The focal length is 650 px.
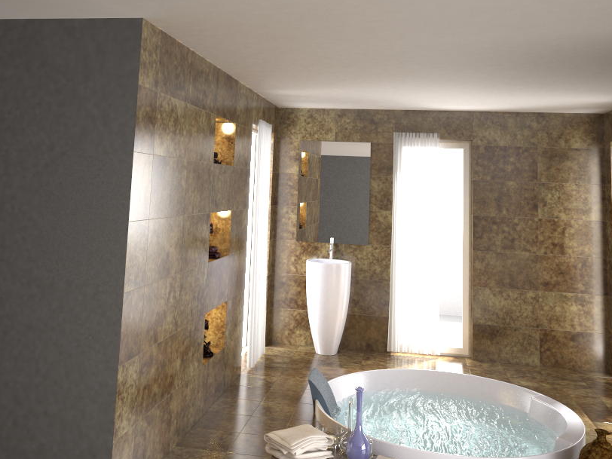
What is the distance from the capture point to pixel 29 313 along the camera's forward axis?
11.4 feet

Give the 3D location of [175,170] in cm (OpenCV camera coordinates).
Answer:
(-80, -36, 397)

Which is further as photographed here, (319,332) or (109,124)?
(319,332)

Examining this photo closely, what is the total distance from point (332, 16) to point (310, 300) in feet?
13.2

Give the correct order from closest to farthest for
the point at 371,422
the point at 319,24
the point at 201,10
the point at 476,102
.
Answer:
the point at 201,10 < the point at 319,24 < the point at 371,422 < the point at 476,102

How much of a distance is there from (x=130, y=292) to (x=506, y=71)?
9.54ft

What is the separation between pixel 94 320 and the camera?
3.41m

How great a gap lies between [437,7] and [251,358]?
4.03 m

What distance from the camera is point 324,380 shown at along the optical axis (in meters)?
5.03

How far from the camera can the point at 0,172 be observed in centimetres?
346

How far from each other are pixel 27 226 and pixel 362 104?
391cm

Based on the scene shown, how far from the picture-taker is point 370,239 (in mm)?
7002

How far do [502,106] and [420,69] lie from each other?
2.12m

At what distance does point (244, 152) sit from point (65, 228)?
246 cm

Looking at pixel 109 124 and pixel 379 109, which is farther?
pixel 379 109

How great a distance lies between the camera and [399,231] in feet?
22.7

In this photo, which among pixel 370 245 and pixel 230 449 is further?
pixel 370 245

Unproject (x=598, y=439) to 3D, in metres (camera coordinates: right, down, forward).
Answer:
(1.58, 1.11, 3.88)

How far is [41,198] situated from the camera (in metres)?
3.43

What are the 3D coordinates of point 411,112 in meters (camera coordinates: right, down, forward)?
(1.12, -1.23, 6.86)

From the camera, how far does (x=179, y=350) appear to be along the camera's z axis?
4.32 m

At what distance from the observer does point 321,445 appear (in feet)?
13.1

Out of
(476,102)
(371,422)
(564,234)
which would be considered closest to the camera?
(371,422)
